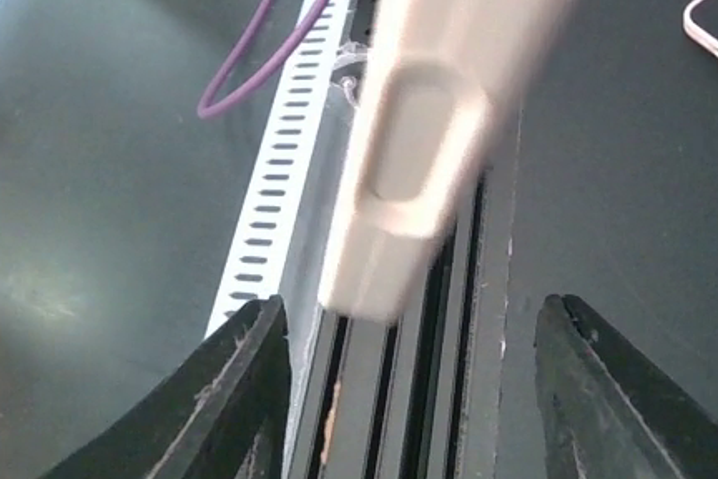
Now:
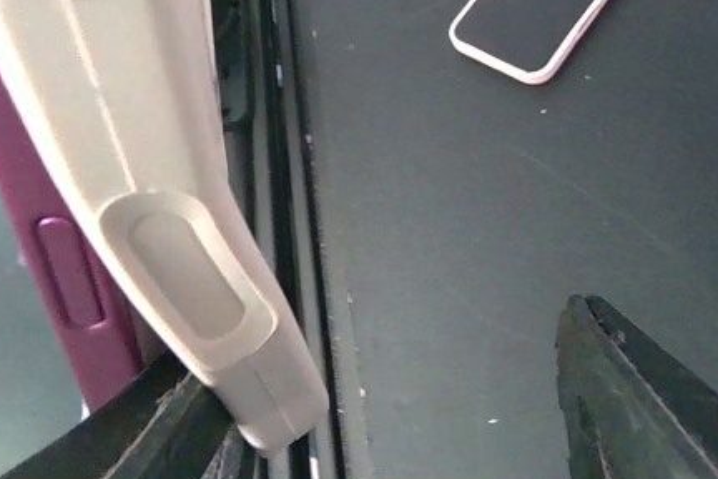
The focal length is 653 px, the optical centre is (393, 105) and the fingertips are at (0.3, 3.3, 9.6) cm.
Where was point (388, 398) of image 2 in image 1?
[527, 359]
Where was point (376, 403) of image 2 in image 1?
[514, 360]
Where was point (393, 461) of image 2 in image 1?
[517, 423]
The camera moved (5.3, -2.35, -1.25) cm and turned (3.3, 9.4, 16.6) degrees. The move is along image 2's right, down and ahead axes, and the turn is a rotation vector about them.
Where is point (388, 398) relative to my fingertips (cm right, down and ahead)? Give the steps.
Match in image 1: (527, 359)
Lens distortion: small
With the camera's turn undone = (527, 359) rotated by (-3.3, -9.4, -16.6) degrees = (493, 361)
Shift in x = 493 - 388 = 105 px
Pixels from centre = 493 - 393 = 100 px
Depth = (focal length * move right - pixels from centre * move ahead) / shift = (653 * 5.3 - 100 * (-1.25)) / 105 = (3460.9 - (-125)) / 105 = 3585.9 / 105 = 34.2 cm
Right of the camera = (x - centre x) * depth / focal length = (388 - 393) * 34.2 / 653 = -0.3 cm
Down from the camera = (y - centre y) * depth / focal length = (398 - 105) * 34.2 / 653 = 15.3 cm
From the fingertips = (right, down, depth) - fingertips = (-0.3, 15.3, 34.2) - (0.3, 3.3, 9.6) = (-0.6, 12.0, 24.6) cm
If I closed now, would that point be between the fingertips? no
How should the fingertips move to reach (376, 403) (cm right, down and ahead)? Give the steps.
Match in image 1: (514, 360)
Lens distortion: small
With the camera's turn undone = (514, 360) rotated by (-3.3, -9.4, -16.6) degrees = (481, 367)
Shift in x = 481 - 376 = 105 px
Pixels from centre = 481 - 393 = 88 px
Depth = (focal length * move right - pixels from centre * move ahead) / shift = (653 * 5.3 - 88 * (-1.25)) / 105 = (3460.9 - (-110)) / 105 = 3570.9 / 105 = 34.0 cm
Right of the camera = (x - centre x) * depth / focal length = (376 - 393) * 34.0 / 653 = -0.9 cm
Down from the camera = (y - centre y) * depth / focal length = (403 - 105) * 34.0 / 653 = 15.5 cm
From the fingertips = (right, down, depth) - fingertips = (-0.9, 15.5, 34.0) - (0.3, 3.3, 9.6) = (-1.2, 12.2, 24.4) cm
If I closed now, would that point be between the fingertips? no
